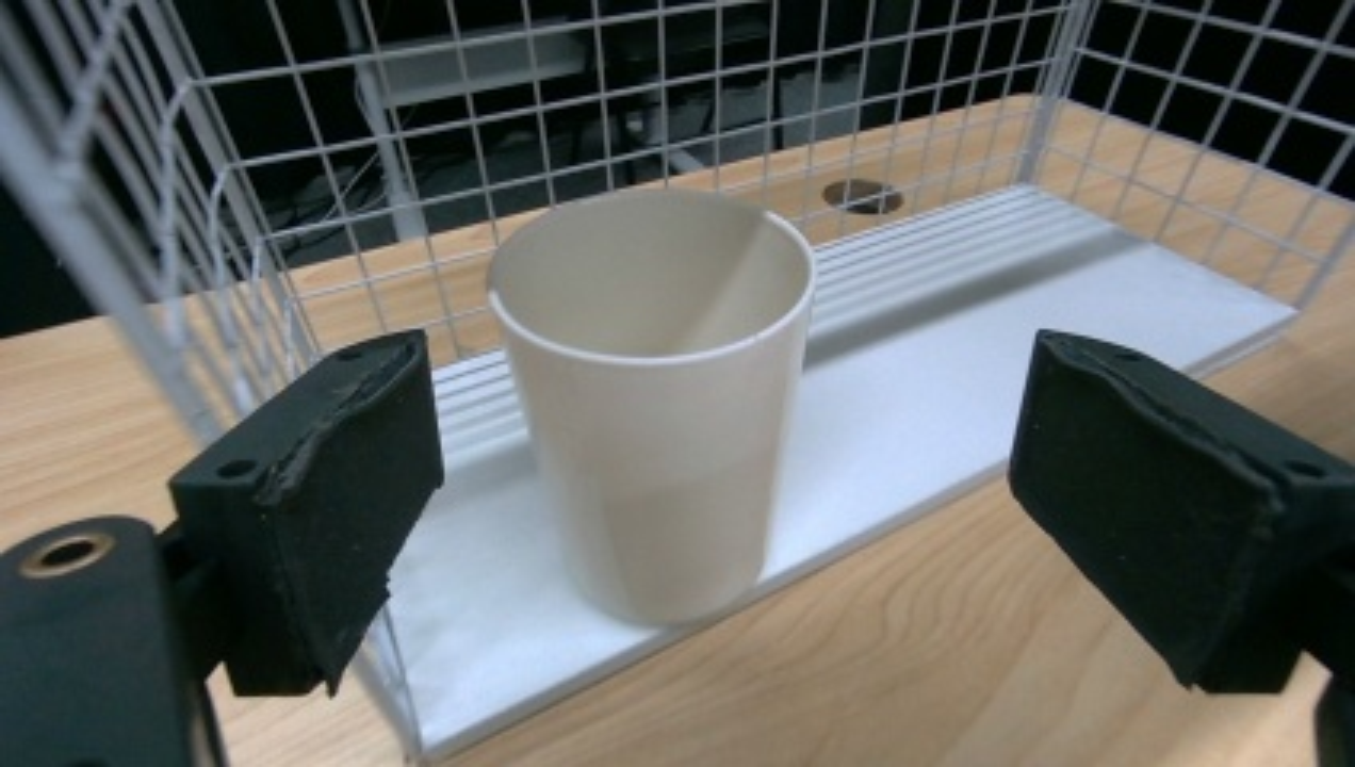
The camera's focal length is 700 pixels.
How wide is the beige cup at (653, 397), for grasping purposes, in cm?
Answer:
6.5
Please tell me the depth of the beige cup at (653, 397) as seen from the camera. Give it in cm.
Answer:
14.0
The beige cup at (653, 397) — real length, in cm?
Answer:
11.8
